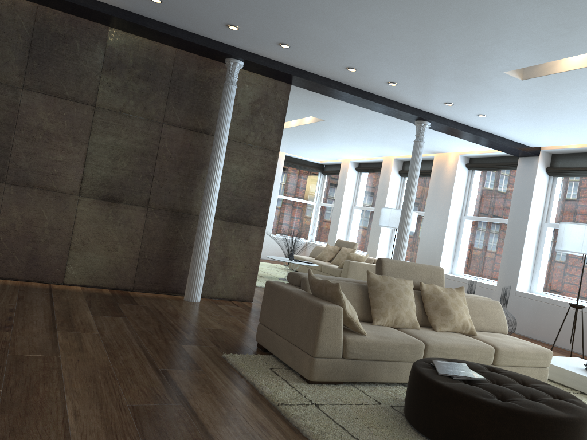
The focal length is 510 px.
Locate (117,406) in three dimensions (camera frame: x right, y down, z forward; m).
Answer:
(-0.92, 0.98, 2.67)

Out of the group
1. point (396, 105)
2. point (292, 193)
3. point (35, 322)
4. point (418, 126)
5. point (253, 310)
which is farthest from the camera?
point (292, 193)

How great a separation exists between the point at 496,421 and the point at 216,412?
1503 millimetres

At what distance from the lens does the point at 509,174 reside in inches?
363

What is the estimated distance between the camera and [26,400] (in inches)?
100

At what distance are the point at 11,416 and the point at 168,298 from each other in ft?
11.8

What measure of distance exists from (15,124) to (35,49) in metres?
0.81

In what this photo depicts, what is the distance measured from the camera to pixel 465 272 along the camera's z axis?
969cm

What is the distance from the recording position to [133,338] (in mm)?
4006

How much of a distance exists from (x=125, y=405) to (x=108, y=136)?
12.3 feet

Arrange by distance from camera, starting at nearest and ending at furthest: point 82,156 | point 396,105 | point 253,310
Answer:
point 82,156 → point 253,310 → point 396,105

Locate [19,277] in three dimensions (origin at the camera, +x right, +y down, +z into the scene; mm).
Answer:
(-2912, 613, 5407)

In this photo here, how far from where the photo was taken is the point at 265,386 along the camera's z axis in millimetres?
3351

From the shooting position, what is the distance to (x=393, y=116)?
7356 millimetres

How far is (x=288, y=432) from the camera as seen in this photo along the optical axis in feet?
8.96

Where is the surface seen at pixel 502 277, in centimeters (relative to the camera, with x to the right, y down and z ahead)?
(351, 97, 854)

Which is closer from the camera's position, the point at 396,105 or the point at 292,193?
the point at 396,105

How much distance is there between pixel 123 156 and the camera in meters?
5.79

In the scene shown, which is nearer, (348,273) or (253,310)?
(253,310)

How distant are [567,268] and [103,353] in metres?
7.09

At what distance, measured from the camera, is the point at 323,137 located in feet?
34.9

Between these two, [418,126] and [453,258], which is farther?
[453,258]

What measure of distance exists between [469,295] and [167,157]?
147 inches
